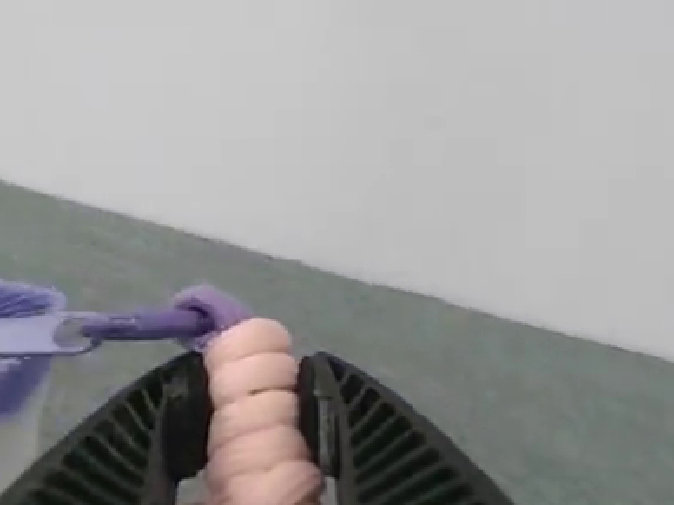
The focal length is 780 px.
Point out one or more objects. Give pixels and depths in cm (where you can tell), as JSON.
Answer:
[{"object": "metal slider", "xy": [9, 337], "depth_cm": 14.5}, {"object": "pink cord", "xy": [254, 438]}]

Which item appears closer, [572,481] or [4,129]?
[572,481]

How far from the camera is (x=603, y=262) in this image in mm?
589

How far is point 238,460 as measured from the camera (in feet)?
0.37

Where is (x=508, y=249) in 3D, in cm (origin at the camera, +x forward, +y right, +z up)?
(58.6, 12.7, 0.3)

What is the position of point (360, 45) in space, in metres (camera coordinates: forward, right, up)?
(0.514, 0.016, 0.137)

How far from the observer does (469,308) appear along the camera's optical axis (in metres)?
0.59

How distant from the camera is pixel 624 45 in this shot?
1.665 feet

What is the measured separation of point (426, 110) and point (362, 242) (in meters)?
0.11

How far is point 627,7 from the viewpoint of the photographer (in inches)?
19.51

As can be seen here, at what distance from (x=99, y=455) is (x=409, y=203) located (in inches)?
19.01

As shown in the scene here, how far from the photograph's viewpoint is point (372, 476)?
0.10 meters

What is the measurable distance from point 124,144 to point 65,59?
7.0 centimetres

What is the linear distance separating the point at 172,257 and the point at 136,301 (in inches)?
2.36

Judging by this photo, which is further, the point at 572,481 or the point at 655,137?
the point at 655,137

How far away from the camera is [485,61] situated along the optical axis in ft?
1.69

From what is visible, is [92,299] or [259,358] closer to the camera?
[259,358]

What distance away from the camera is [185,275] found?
533 millimetres
